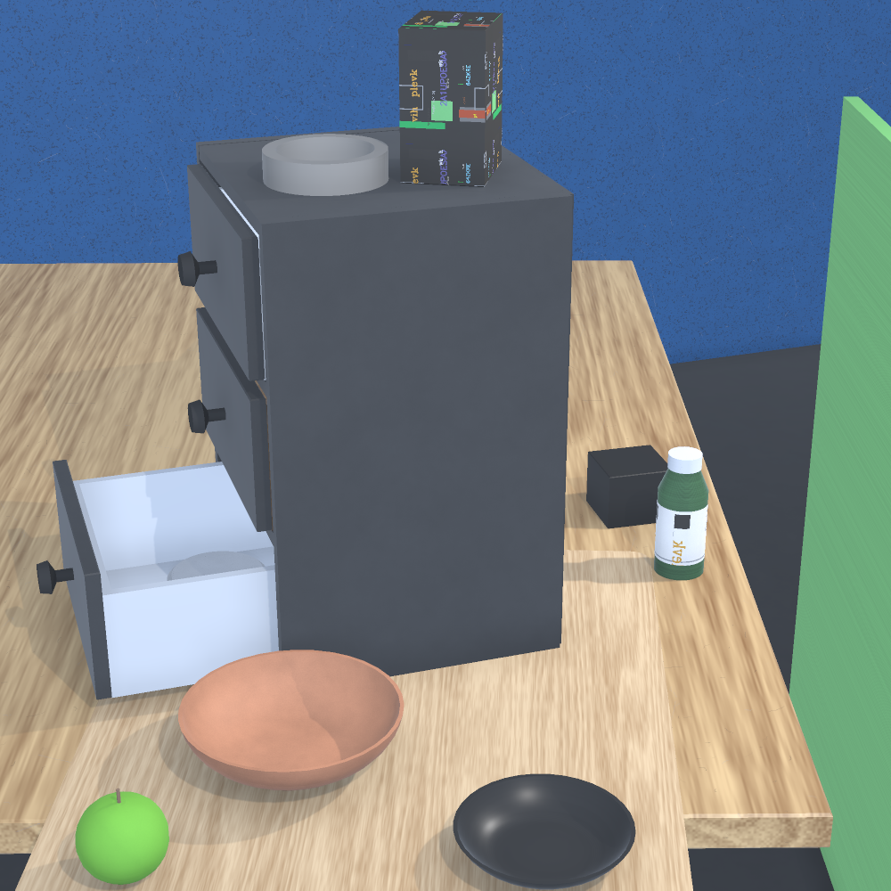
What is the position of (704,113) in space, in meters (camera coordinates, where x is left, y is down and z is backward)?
(-0.615, -0.789, -4.062)

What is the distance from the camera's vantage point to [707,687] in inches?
53.75

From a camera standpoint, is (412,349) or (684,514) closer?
(412,349)

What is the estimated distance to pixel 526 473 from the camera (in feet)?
4.420

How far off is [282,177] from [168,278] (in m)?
1.086

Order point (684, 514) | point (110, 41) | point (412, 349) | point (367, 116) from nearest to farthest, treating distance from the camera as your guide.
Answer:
point (412, 349) → point (684, 514) → point (110, 41) → point (367, 116)

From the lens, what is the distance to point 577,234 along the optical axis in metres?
4.072

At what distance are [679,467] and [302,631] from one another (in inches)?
14.77

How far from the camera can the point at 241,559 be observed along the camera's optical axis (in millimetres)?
1463

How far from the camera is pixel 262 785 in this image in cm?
120.0

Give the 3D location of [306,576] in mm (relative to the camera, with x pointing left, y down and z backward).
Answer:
(108, 101, -1321)

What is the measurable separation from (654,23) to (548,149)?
374 millimetres

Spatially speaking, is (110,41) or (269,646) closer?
(269,646)

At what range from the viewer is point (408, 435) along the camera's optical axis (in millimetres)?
1302

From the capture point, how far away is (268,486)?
130.1cm

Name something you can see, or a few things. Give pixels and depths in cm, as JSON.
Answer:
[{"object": "bowl", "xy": [543, 830], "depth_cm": 118.6}, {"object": "box", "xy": [450, 97], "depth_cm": 126.9}]

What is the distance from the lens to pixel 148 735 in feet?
4.277

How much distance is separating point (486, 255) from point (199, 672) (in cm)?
39.9
